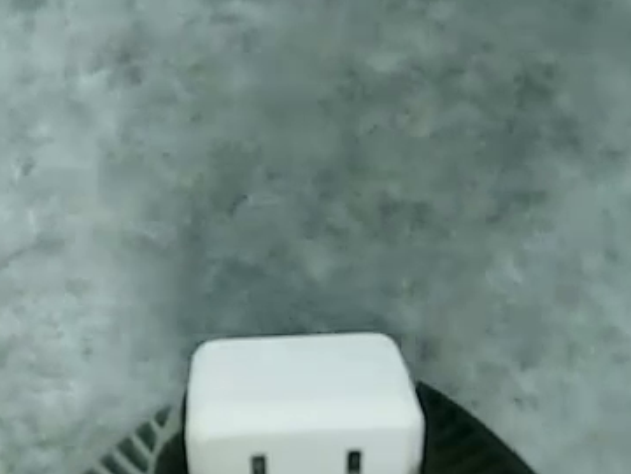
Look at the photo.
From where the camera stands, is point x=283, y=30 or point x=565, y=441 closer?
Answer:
Point x=283, y=30.
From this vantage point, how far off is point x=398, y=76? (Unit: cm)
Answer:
10.7 cm.
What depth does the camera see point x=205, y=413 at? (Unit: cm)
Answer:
10.1 cm.
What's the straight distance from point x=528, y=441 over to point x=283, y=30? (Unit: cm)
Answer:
7.7 cm.
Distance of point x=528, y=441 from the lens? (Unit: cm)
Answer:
13.2 cm.
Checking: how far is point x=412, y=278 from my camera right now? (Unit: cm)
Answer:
12.0 cm.
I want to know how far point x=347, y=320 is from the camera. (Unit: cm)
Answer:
12.4 cm.
